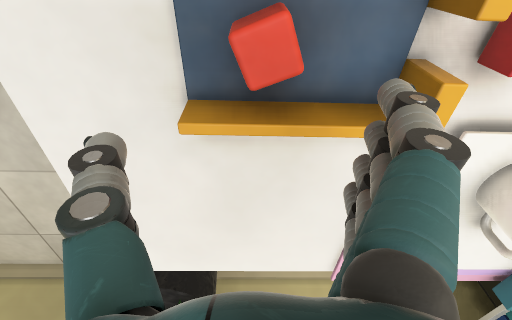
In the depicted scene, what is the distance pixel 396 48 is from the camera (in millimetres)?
217

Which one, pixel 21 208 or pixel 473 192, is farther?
pixel 21 208

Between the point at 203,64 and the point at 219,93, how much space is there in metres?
0.030

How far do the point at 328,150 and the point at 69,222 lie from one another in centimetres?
25.5

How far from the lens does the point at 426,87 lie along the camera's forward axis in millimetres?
198

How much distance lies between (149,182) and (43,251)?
208.4 centimetres

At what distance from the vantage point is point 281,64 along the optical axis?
7.10 inches

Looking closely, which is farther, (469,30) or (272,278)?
(272,278)

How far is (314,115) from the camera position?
0.227m

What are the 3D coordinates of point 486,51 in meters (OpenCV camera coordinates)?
(0.195, -0.092, 0.212)

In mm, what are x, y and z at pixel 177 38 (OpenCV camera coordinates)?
(-67, -104, 215)

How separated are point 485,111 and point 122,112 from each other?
0.377 meters

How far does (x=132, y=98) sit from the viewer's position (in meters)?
0.248

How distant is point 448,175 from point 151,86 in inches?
9.57

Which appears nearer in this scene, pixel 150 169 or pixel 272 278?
pixel 150 169

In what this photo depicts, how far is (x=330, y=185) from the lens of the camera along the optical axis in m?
0.327

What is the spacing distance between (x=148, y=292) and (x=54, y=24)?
242 millimetres

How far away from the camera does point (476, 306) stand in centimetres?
175.8

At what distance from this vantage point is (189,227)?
1.243 ft

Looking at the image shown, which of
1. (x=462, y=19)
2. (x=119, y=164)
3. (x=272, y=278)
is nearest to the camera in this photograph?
(x=119, y=164)

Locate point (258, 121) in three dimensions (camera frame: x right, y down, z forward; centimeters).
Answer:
(0.2, -3.3, 21.6)

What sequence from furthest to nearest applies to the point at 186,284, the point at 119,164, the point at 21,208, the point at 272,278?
1. the point at 272,278
2. the point at 21,208
3. the point at 186,284
4. the point at 119,164

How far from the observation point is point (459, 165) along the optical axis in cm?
7.0
